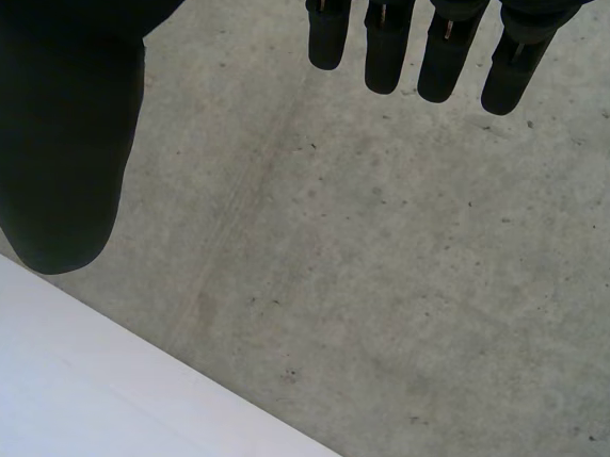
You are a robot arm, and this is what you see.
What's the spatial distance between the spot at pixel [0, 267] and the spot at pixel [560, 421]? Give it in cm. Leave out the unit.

94.2

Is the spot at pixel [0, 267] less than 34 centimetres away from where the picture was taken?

no

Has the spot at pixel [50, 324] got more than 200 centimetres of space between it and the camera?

no

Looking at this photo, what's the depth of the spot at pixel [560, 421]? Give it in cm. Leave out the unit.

60.8

